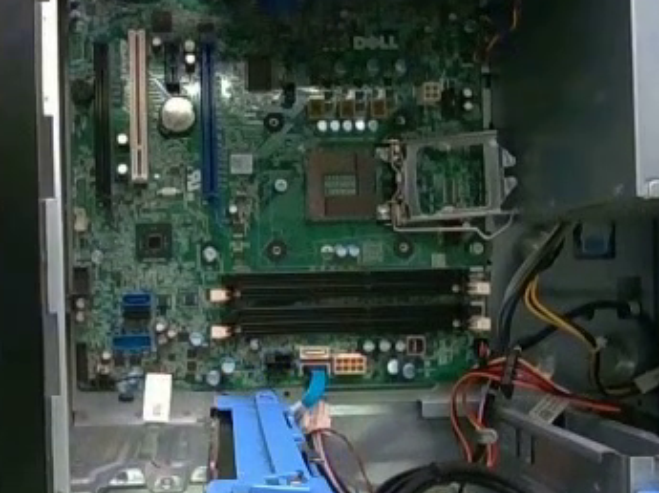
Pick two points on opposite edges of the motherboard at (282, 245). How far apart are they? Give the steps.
Physical span ≈ 22.3 cm
Edge pixels: (282, 2), (282, 385)
Span in the image = 385 - 2 = 383 px
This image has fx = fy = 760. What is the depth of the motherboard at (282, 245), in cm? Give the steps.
Depth = focal length × physical span / span in the image = 760 × 22.3 / 383 = 44.3 cm
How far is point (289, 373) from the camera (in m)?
0.441
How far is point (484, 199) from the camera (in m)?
0.441
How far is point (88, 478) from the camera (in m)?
0.318
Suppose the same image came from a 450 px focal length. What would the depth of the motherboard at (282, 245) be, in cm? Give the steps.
Depth = focal length × physical span / span in the image = 450 × 22.3 / 383 = 26.2 cm
